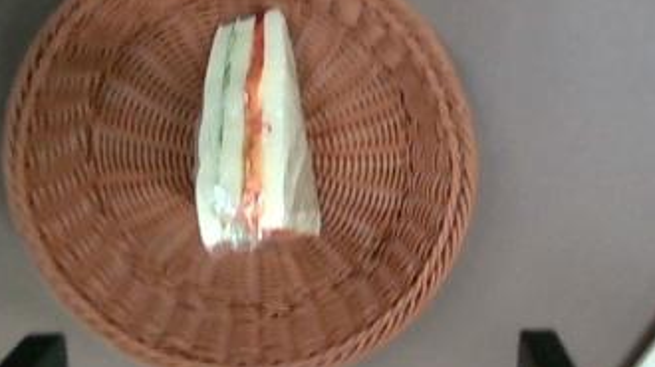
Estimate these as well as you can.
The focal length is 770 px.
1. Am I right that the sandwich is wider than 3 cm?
yes
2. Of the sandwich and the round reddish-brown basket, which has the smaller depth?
the sandwich
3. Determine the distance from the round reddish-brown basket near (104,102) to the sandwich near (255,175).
15 cm
